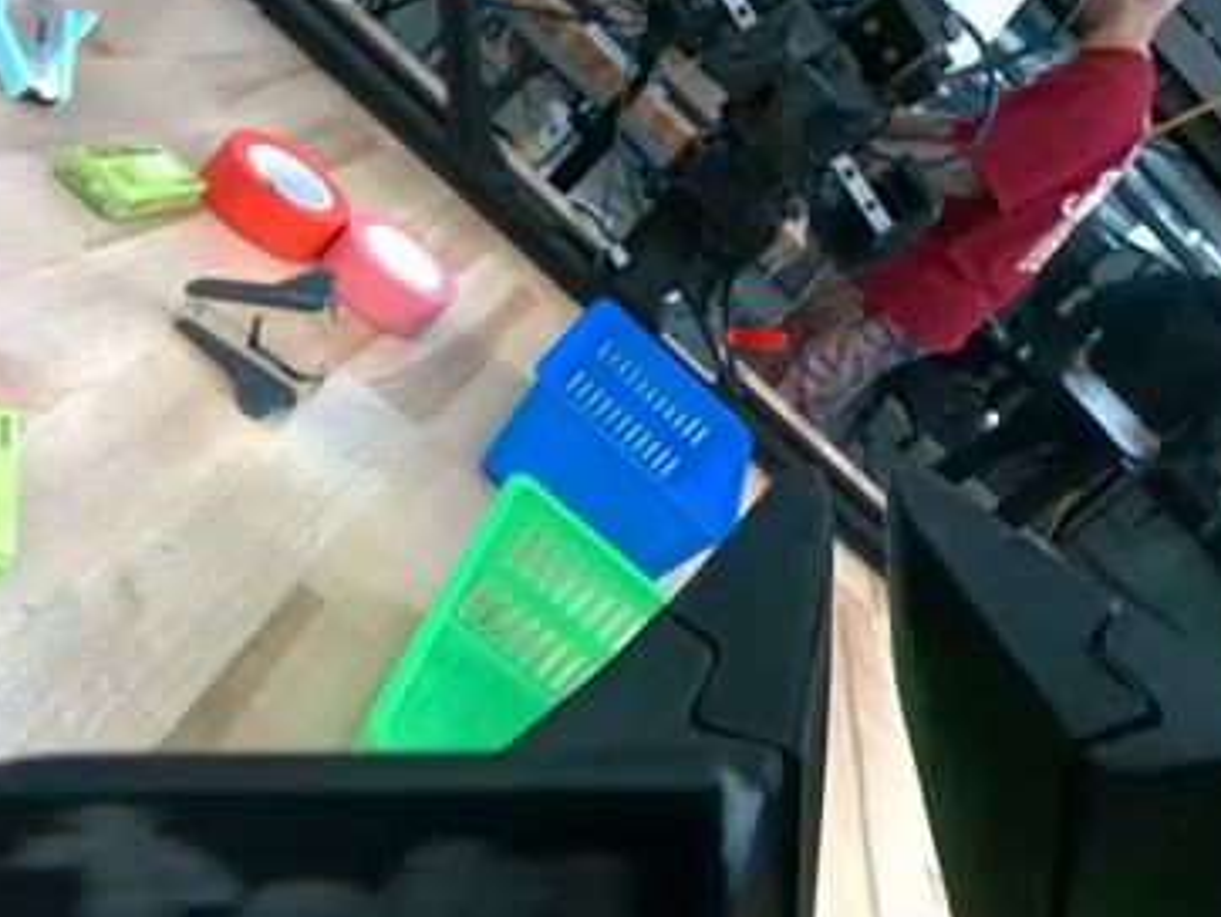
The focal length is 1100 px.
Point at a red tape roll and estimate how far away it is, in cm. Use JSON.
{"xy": [278, 197], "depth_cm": 47.4}
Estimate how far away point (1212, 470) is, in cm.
391.0
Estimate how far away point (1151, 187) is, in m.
3.898
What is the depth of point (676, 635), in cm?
7.1
